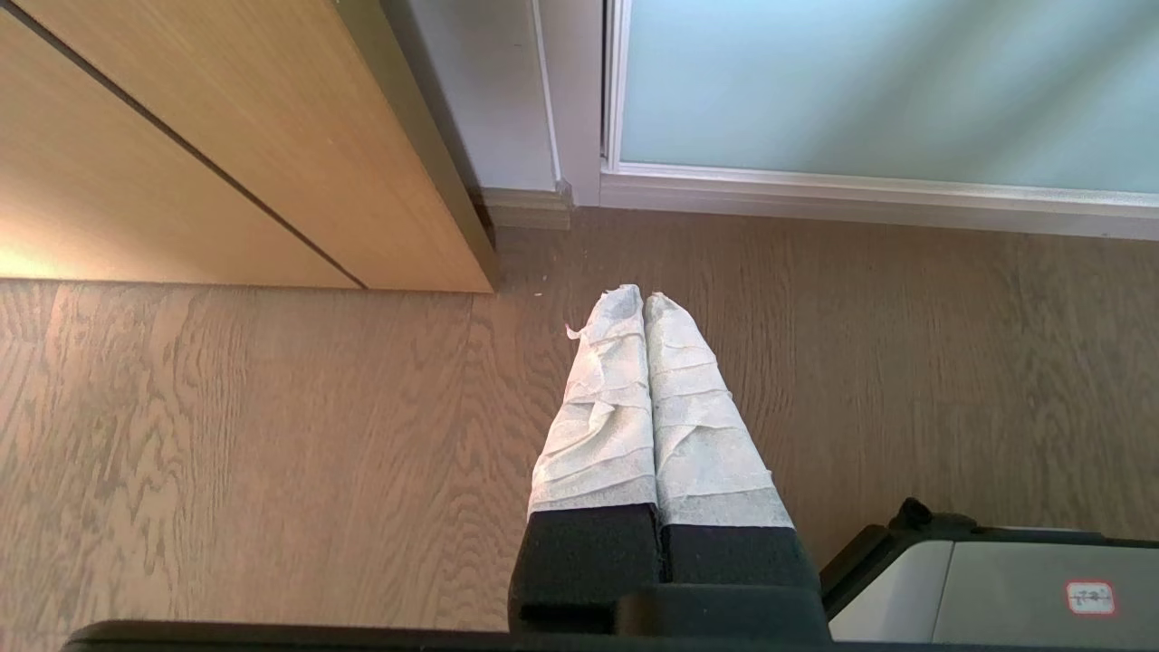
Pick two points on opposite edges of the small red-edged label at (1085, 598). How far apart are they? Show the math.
True span ≈ 3.3 cm
Edges: (1067, 598), (1114, 598)
Span in the image = 1114 - 1067 = 47 px
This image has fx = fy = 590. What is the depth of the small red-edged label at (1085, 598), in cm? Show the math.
Distance = focal length × true span / span in the image = 590 × 3.3 / 47 = 41.4 cm
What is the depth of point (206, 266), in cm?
66.3
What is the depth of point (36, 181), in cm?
47.2
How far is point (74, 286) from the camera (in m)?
0.74
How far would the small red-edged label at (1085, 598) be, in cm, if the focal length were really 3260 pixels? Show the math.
Distance = focal length × true span / span in the image = 3260 × 3.3 / 47 = 228.9 cm
